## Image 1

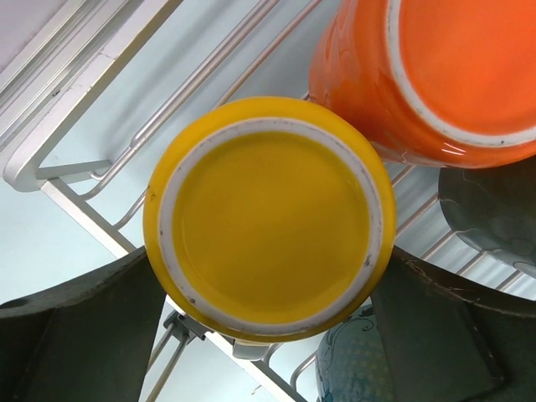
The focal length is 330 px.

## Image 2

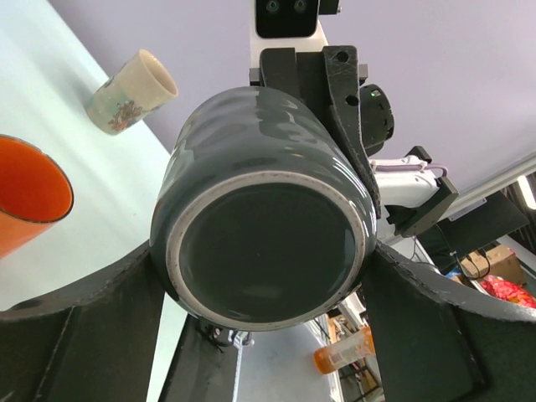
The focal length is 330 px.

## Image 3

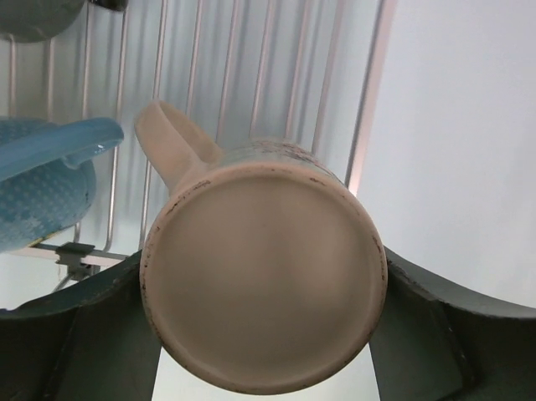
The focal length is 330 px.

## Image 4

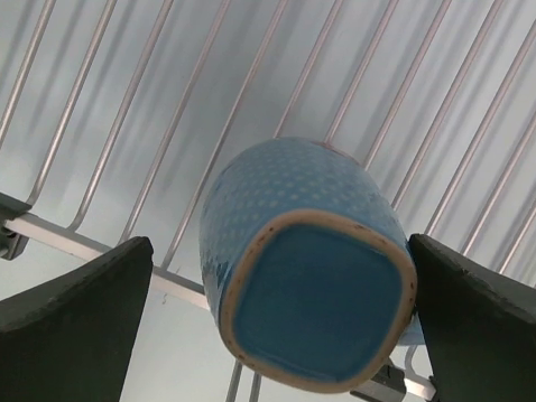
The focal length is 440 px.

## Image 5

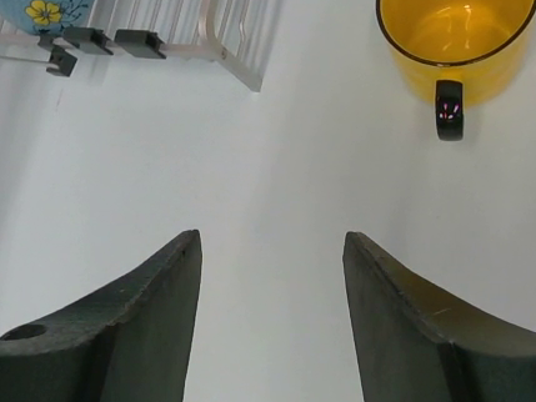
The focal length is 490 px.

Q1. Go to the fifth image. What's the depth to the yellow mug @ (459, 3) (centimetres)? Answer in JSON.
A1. {"value_cm": 33.0}

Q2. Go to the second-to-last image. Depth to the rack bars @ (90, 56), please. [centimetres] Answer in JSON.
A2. {"value_cm": 22.2}

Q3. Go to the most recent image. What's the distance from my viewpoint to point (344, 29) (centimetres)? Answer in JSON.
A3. {"value_cm": 38.0}

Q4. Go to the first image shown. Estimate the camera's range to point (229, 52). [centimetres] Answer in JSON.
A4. {"value_cm": 20.7}

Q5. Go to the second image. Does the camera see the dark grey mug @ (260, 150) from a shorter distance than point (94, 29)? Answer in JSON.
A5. {"value": true}

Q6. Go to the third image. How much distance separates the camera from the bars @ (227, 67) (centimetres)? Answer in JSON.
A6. {"value_cm": 25.9}

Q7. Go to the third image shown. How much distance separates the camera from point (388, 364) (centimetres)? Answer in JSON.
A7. {"value_cm": 10.3}

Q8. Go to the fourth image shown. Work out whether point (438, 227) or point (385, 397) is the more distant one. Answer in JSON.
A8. {"value": "point (438, 227)"}

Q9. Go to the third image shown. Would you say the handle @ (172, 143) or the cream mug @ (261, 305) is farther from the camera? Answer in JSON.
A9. {"value": "handle"}

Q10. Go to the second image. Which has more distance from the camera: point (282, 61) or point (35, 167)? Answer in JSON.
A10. {"value": "point (35, 167)"}

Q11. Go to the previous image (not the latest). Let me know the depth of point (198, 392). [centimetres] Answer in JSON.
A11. {"value_cm": 28.1}

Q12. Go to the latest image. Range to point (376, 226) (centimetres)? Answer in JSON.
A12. {"value_cm": 34.5}

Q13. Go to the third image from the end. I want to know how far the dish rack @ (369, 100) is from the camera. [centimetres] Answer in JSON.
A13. {"value_cm": 18.8}

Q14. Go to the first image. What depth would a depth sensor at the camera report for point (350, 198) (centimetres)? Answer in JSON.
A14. {"value_cm": 10.1}

